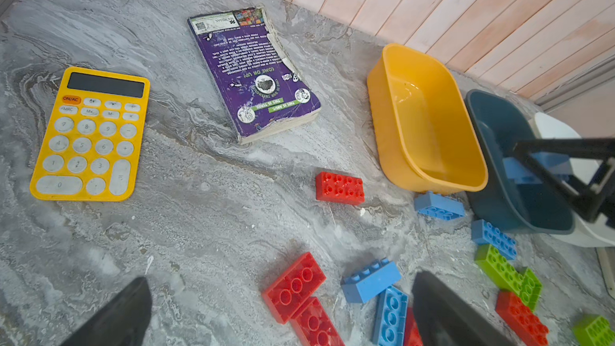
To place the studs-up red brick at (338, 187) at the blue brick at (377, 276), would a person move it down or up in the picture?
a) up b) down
b)
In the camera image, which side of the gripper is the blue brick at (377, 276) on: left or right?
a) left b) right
b)
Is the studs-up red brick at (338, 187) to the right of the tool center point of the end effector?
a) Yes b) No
a)
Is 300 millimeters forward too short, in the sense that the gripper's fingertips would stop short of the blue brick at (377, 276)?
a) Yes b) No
b)
